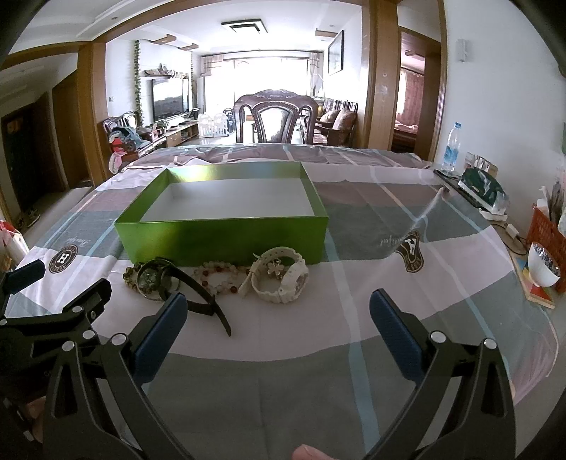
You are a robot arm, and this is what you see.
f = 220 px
A string stretched from the point at 255,255 to the point at 329,122 would measure 317.1 centimeters.
Of the point at 439,178 and the point at 117,145, the one in front from the camera's view is the point at 439,178.
The real-world distance between the point at 350,173 and the point at 222,148 is approximately 48.1 centimeters.
The point at 151,199 lies at a distance from the point at 439,178 of about 79.9 centimeters.
